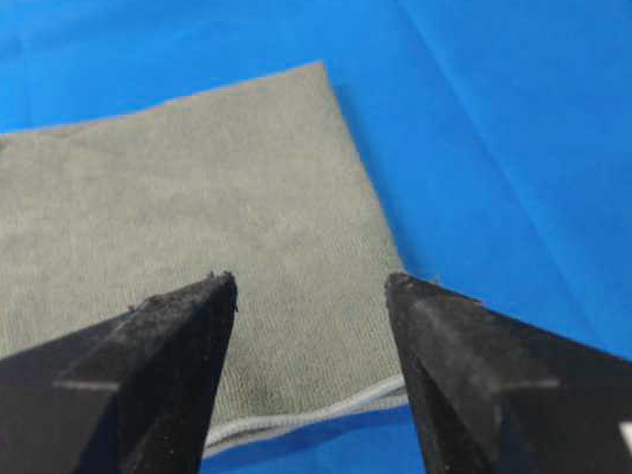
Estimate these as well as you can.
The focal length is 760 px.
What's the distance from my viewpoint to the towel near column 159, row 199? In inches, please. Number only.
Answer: 17.3
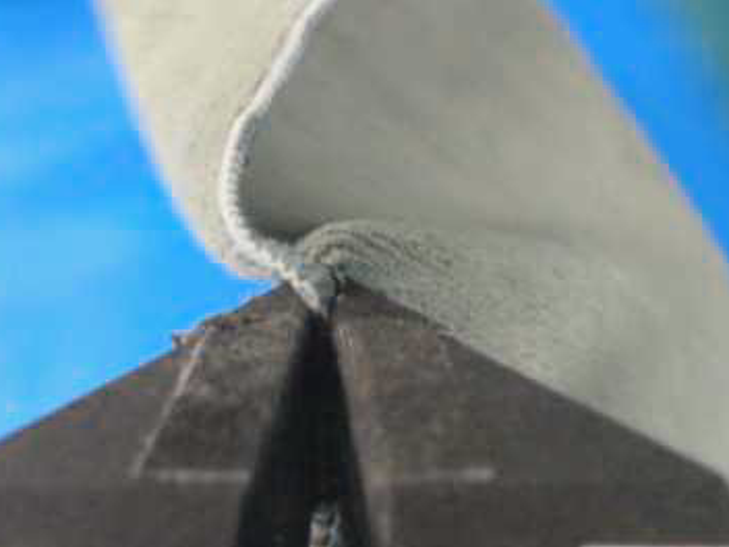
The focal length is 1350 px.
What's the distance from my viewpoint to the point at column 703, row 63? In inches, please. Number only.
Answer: 29.3
